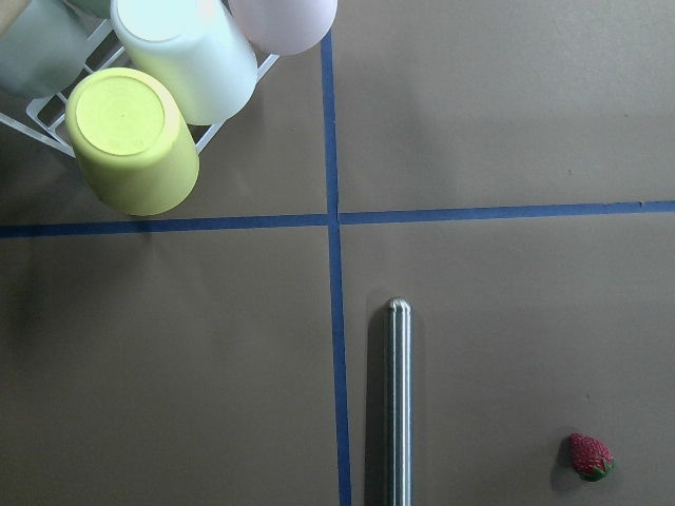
[request] Depth of point <589, 304> from the viewer?
[reply] I'd say 41.3 cm.
[request] Depth of the metal rod at pixel <398, 401> from the viewer?
[reply] I'd say 39.0 cm.
[request] Depth of point <351, 193> from the viewer?
[reply] I'd say 41.4 cm.
[request] Depth of point <204, 244> from the viewer?
[reply] I'd say 40.8 cm.
